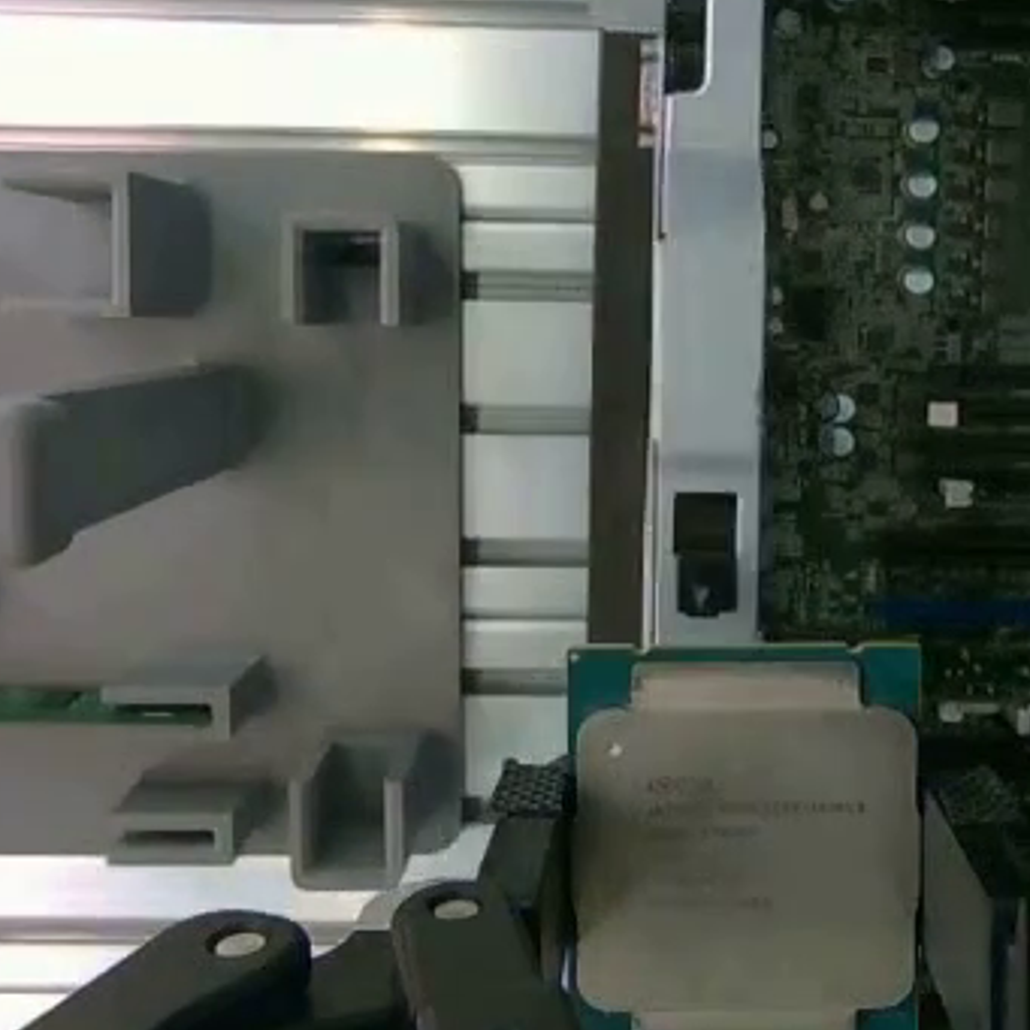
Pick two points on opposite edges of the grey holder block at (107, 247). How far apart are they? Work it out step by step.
Real span ≈ 3.7 cm
Edge pixels: (107, 179), (107, 318)
Span in pixels = 318 - 179 = 139 px
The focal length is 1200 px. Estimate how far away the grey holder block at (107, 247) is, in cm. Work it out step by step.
Depth = focal length × real span / span in pixels = 1200 × 3.7 / 139 = 31.9 cm
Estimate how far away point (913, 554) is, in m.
0.341
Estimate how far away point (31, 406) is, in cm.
21.3
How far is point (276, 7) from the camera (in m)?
0.345
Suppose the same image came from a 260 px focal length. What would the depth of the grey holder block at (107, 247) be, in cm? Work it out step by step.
Depth = focal length × real span / span in pixels = 260 × 3.7 / 139 = 6.9 cm
